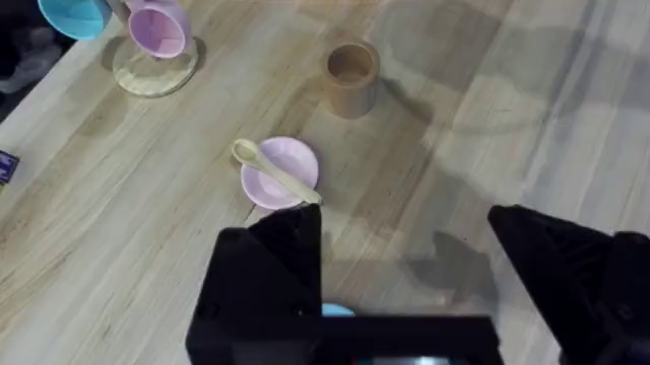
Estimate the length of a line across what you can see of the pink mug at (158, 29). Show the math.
Physical size ≈ 5.9 cm
Edges: (128, 29), (189, 29)
Apparent size = 189 − 128 = 61 px
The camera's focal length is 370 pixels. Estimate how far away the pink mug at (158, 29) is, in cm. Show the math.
Distance from the camera = focal length × physical size ÷ apparent size = 370 × 5.9 ÷ 61 = 35.8 cm
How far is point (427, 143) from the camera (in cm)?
38.8
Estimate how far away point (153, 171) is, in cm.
39.5
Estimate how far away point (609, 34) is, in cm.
41.9
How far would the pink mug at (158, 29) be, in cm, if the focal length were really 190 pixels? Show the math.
Distance from the camera = focal length × physical size ÷ apparent size = 190 × 5.9 ÷ 61 = 18.4 cm
